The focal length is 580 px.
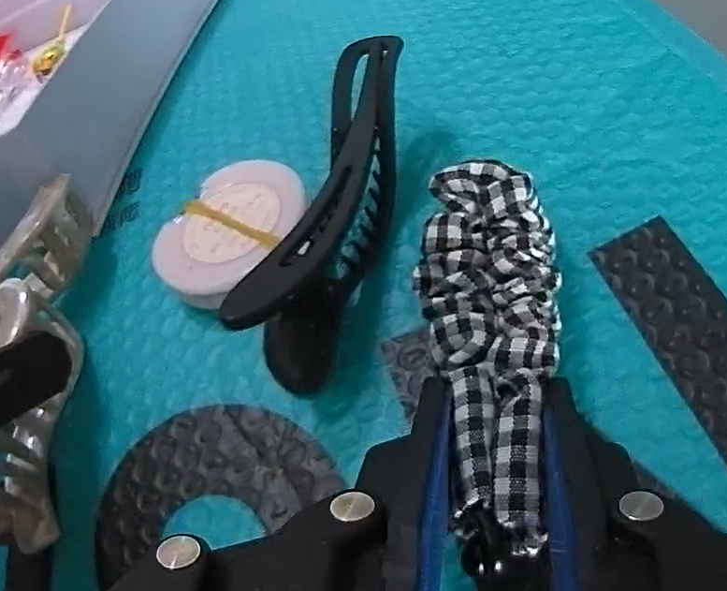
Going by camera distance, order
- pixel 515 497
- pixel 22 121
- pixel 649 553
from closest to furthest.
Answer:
1. pixel 649 553
2. pixel 515 497
3. pixel 22 121

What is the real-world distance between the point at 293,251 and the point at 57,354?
0.259 ft

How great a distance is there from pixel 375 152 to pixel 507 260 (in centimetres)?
6.0

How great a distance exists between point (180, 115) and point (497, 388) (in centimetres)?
20.3

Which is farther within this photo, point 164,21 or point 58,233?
point 164,21

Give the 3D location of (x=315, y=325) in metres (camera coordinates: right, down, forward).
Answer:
(-0.012, 0.008, 0.148)

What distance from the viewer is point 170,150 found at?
9.29 inches

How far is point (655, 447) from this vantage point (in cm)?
11.5

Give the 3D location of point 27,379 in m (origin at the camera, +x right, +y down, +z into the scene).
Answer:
(-0.096, 0.025, 0.142)

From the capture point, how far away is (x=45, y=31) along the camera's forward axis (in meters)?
0.371

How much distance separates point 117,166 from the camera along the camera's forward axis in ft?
0.765

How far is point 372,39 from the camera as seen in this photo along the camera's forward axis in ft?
0.576

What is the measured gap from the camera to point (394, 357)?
0.496 ft

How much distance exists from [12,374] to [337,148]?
0.118 m

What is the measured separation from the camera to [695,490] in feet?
0.346

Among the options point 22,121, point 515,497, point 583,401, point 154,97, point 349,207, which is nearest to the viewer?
point 515,497

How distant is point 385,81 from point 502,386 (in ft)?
0.333

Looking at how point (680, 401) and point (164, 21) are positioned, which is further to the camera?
point (164, 21)

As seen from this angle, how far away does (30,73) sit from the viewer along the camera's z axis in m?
0.353

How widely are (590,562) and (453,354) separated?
60 mm

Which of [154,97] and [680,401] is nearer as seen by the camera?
[680,401]

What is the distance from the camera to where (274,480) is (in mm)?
142

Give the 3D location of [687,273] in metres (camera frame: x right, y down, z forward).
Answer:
(0.083, -0.005, 0.133)
